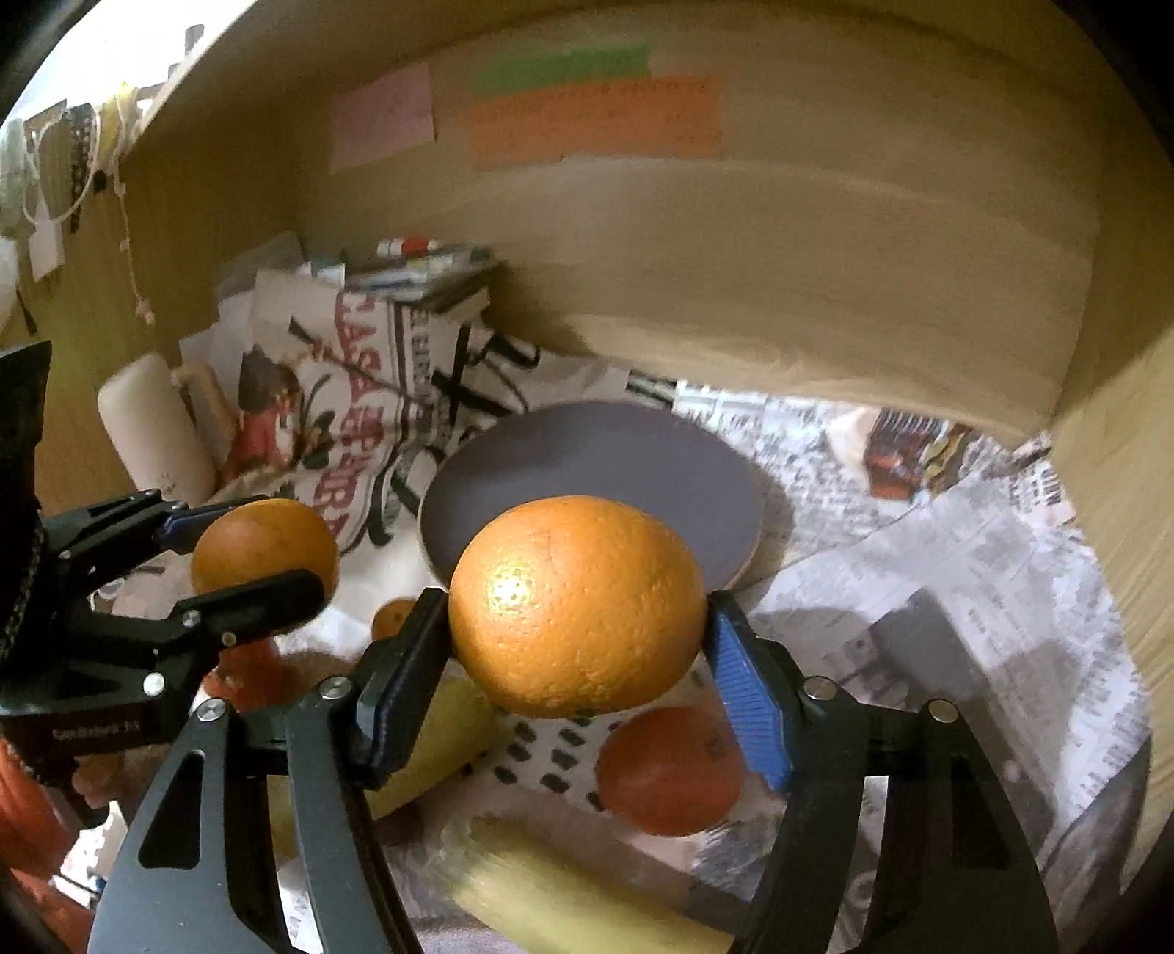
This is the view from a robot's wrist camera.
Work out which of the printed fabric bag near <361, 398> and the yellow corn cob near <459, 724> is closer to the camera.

The yellow corn cob

